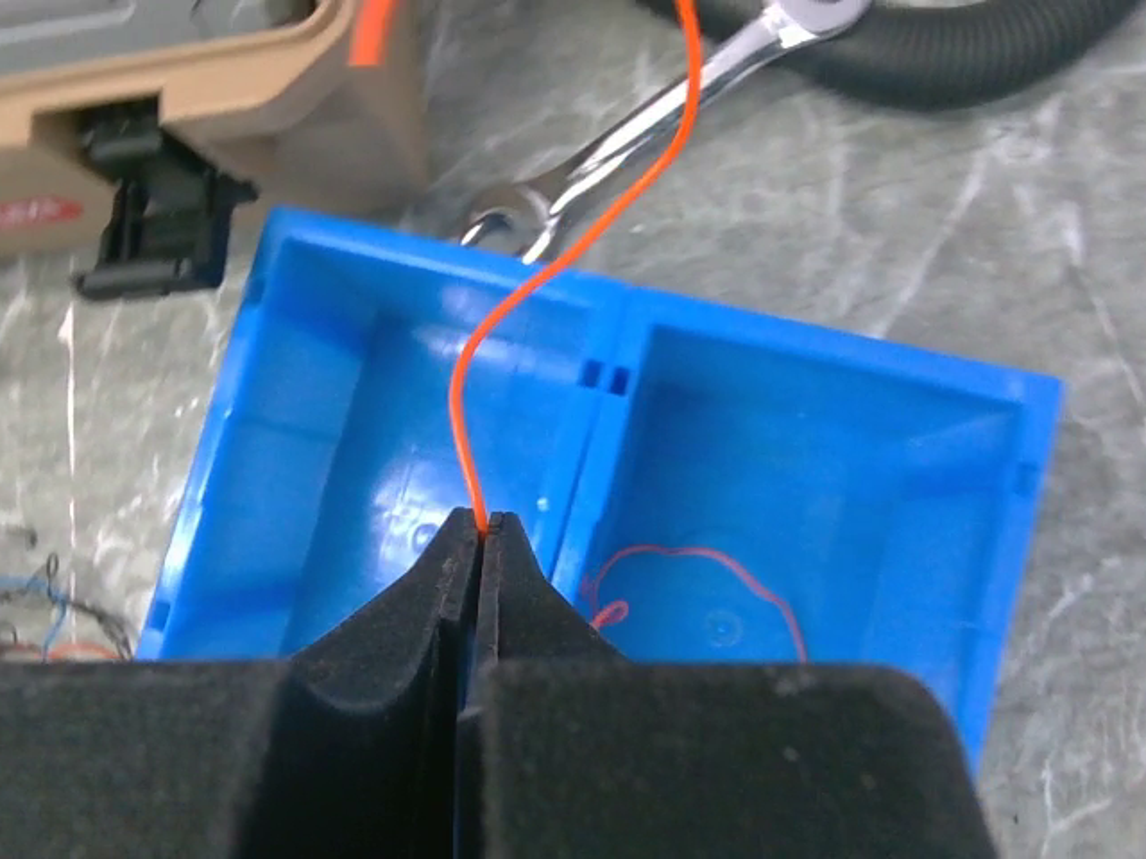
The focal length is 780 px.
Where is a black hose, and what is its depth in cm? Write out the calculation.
Location: (924, 58)
Endpoints: (792, 55), (1082, 55)
Apparent span = 1082 - 792 = 290 px
True span: about 13.2 cm
Depth = focal length * true span / apparent span = 780 * 13.2 / 290 = 35.5 cm
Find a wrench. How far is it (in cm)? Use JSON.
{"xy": [534, 206], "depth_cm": 41.0}
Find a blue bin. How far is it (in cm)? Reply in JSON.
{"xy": [686, 421], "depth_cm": 38.7}
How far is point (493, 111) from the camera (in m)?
0.43
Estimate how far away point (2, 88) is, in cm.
27.0
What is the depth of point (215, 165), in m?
0.30
